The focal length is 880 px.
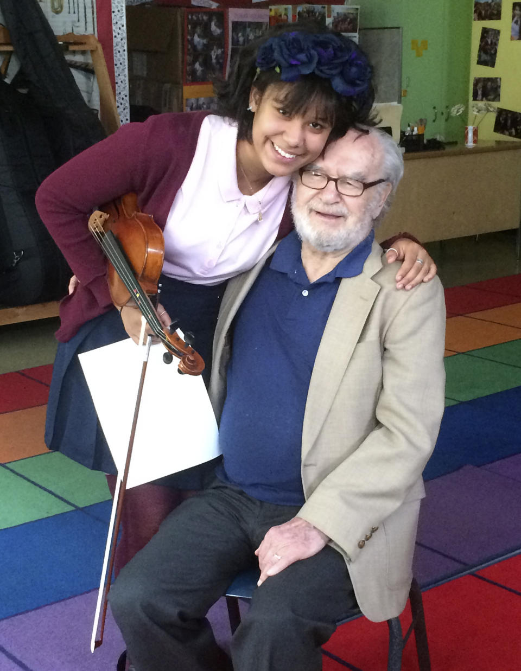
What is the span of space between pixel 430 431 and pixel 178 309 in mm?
615

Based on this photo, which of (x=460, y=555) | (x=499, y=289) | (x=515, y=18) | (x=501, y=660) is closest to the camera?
(x=501, y=660)

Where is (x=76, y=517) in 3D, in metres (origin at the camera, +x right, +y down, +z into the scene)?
(-0.60, 0.60, 2.87)

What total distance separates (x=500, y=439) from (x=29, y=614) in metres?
1.96

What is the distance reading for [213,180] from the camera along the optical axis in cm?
182

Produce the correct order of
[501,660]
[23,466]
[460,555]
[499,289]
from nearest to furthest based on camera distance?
[501,660] → [460,555] → [23,466] → [499,289]

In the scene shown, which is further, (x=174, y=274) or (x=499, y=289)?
(x=499, y=289)

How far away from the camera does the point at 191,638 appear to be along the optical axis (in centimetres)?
163

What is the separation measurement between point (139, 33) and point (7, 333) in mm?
2753

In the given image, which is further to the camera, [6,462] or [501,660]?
[6,462]

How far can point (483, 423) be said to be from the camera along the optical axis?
3623mm

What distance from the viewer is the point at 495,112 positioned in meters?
7.36

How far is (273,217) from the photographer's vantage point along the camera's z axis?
1937mm

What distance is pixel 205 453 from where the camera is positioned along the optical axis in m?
1.88

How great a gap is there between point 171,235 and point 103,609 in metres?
0.76

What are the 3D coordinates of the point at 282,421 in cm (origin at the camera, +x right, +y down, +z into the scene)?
(4, 17, 175)

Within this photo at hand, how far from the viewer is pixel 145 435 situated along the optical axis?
183 centimetres

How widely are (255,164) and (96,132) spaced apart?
2933 mm

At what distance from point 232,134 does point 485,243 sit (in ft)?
19.3

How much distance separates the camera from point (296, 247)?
6.17 ft

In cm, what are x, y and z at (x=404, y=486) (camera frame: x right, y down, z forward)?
(27, 29, 166)

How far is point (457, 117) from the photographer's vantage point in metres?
7.70

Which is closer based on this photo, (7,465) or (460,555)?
(460,555)
